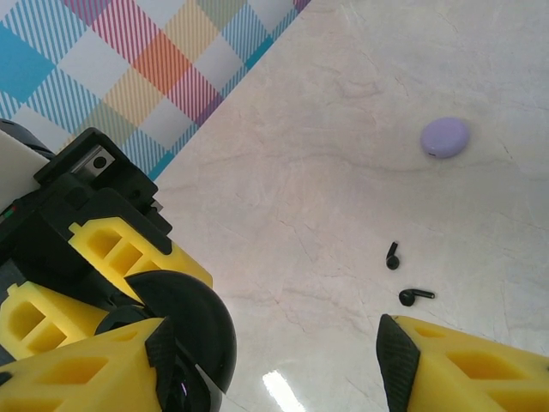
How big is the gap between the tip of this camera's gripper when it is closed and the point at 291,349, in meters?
0.318

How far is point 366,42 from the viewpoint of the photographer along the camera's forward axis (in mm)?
554

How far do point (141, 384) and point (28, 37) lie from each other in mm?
666

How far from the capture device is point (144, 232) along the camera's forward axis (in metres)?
0.125

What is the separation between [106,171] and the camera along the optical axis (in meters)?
0.157

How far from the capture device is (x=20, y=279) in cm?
12.0

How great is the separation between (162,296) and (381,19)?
609 millimetres

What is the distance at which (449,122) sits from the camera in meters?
0.388

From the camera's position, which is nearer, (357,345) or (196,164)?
(357,345)

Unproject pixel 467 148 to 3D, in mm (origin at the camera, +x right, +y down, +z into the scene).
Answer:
(224, -67, 380)

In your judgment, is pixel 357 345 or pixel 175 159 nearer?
pixel 357 345

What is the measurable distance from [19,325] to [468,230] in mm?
366

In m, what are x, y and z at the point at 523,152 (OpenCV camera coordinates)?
(0.262, -0.057, 0.346)

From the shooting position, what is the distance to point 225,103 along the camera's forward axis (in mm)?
703

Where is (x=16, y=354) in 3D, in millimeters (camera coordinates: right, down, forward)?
(-85, 49, 111)

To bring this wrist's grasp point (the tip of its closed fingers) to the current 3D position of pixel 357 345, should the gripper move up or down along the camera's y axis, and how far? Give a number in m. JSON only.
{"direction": "down", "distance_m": 0.108}

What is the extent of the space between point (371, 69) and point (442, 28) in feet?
0.355

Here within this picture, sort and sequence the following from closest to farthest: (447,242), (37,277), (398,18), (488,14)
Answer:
(37,277) < (447,242) < (488,14) < (398,18)

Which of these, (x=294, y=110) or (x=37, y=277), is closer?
(x=37, y=277)

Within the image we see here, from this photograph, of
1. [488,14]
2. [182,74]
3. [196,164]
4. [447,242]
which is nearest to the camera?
[447,242]

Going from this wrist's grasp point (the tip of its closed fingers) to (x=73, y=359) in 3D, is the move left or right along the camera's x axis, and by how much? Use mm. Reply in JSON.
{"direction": "left", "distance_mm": 42}

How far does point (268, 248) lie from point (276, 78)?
351 mm

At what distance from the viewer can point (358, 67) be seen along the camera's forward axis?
21.15 inches

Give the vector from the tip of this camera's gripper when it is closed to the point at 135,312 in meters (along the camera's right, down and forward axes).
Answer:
(-0.047, 0.000, 0.020)

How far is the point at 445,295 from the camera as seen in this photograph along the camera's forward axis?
1.067 ft

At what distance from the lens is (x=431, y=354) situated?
0.066 metres

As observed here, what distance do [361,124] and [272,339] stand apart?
12.32 inches
